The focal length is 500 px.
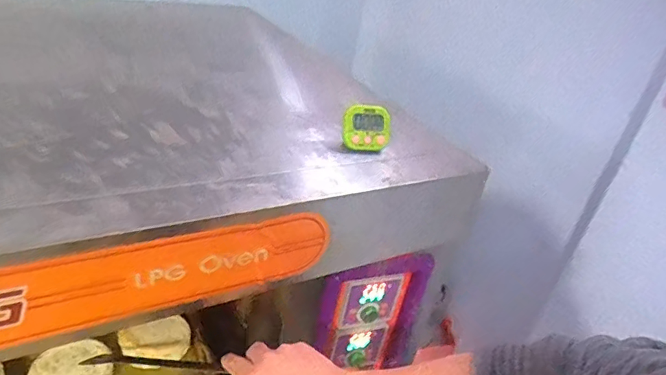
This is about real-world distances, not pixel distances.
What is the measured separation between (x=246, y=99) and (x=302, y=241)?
0.268 meters

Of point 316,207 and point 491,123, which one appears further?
point 491,123

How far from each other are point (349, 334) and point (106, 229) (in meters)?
0.448

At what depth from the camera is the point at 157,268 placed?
49.2 centimetres

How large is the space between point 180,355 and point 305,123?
42.1cm

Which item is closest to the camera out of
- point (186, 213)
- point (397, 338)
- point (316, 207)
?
point (186, 213)

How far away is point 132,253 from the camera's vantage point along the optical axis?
18.40 inches

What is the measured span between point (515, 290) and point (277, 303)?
0.788 m

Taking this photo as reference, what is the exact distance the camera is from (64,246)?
435 mm

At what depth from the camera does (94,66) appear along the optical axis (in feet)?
2.487

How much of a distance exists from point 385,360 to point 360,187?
39.2 cm

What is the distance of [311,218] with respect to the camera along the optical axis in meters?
0.559

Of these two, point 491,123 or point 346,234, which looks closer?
point 346,234

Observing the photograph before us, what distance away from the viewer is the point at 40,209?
45.3cm

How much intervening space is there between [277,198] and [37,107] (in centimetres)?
32.9

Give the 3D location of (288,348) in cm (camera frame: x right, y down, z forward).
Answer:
(-4.9, 17.6, 54.6)

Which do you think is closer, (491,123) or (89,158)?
(89,158)

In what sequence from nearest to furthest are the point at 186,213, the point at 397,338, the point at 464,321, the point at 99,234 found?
the point at 99,234
the point at 186,213
the point at 397,338
the point at 464,321

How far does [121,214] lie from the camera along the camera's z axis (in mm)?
471

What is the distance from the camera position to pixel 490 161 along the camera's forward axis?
1.113 m

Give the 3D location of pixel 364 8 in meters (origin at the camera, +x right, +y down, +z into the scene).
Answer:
(0.090, -0.502, 1.398)

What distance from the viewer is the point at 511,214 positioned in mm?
1125

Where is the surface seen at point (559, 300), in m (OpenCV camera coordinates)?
(0.549, 0.273, 1.205)
